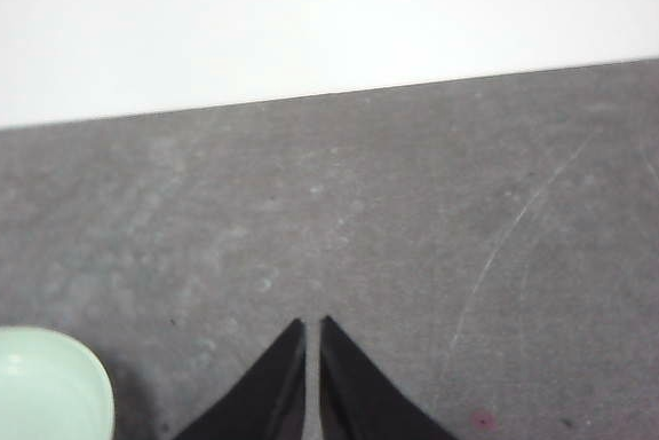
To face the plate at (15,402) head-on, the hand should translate 16.8 cm left and 13.6 cm down.
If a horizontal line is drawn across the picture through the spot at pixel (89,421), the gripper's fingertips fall above it.
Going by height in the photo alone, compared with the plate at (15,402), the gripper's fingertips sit higher.
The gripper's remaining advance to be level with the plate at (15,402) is 13.2 cm.
